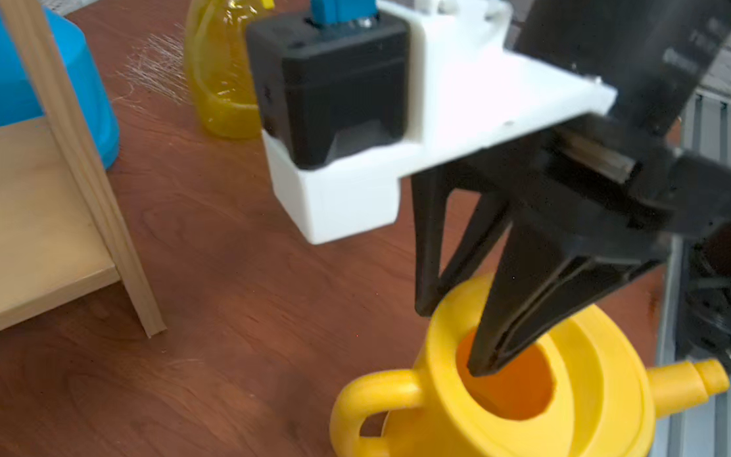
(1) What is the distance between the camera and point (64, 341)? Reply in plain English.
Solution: The camera sees point (64, 341) at a depth of 10.9in.
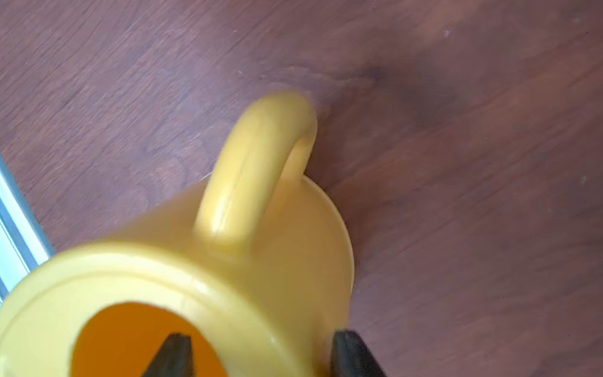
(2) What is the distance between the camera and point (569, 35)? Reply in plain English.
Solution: The camera sees point (569, 35) at a depth of 6.8in.
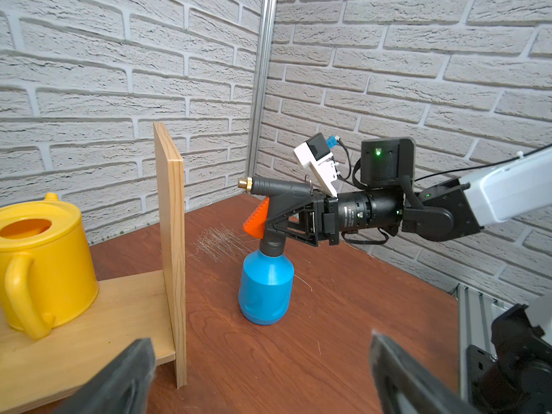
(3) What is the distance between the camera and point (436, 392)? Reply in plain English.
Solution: The camera sees point (436, 392) at a depth of 2.5in.
